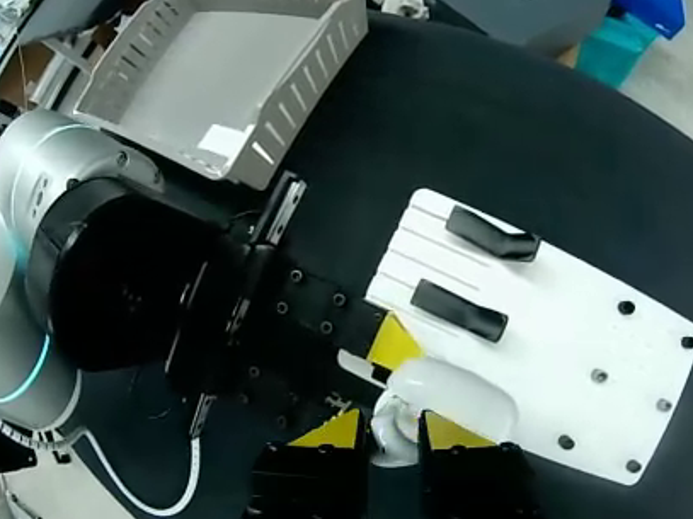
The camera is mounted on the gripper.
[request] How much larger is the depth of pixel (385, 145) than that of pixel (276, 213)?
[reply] 0.157 m.
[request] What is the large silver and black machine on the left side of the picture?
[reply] It is a robot arm.
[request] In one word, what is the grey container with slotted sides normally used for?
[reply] Storage
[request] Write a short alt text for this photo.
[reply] Yellow-tipped gripper fingers meet around a rounded white object beside a white board on a black table.
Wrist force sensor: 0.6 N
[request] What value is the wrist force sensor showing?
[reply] 0.6 N
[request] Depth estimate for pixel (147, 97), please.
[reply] 0.418 m.
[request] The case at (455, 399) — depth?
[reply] 0.102 m.
